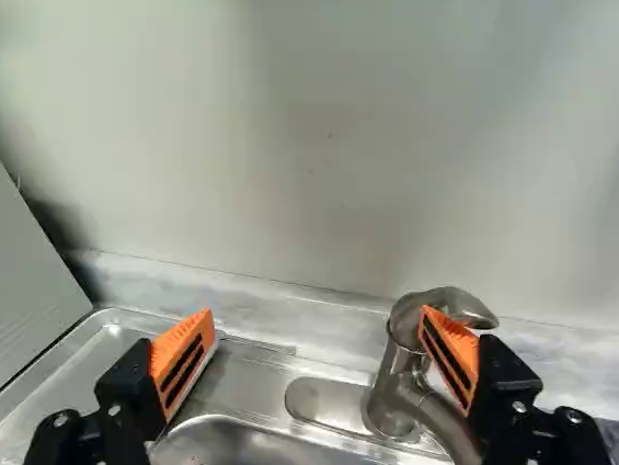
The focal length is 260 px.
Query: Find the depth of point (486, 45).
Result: It's roughly 200mm from the lens.
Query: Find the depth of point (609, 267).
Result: It's roughly 250mm from the lens.
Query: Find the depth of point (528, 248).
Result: It's roughly 264mm from the lens.
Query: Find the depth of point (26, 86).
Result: It's roughly 320mm from the lens.
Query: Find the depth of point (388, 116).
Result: It's roughly 241mm from the lens.
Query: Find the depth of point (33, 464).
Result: It's roughly 77mm from the lens.
